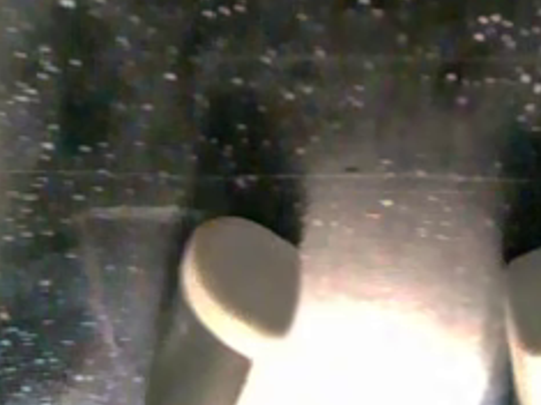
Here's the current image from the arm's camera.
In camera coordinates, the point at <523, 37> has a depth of 72 millimetres.
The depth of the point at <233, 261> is 82 millimetres.
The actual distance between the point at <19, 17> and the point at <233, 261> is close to 34 millimetres.
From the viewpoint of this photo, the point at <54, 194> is 89 millimetres away.
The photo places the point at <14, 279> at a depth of 95 millimetres.
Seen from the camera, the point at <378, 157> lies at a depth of 81 millimetres.
